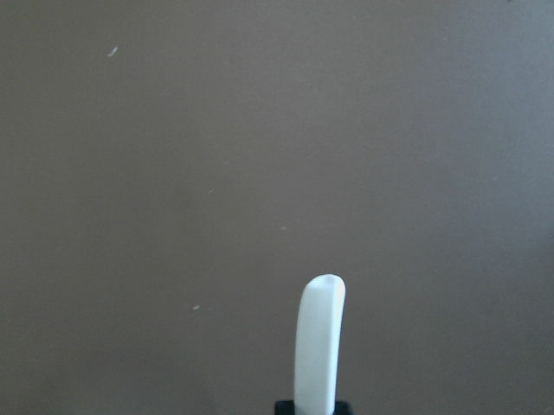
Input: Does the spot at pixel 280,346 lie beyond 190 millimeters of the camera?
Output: Yes.
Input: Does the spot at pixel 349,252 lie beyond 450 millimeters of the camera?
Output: No.
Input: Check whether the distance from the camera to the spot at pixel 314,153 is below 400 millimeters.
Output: Yes.
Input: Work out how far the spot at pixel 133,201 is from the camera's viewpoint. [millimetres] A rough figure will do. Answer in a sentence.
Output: The depth is 280 millimeters.
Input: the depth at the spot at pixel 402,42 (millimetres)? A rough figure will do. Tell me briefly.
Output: Around 291 millimeters.
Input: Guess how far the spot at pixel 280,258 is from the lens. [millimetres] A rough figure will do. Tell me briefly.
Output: About 258 millimeters.
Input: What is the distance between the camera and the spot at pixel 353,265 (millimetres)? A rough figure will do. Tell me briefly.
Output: Looks like 251 millimeters.
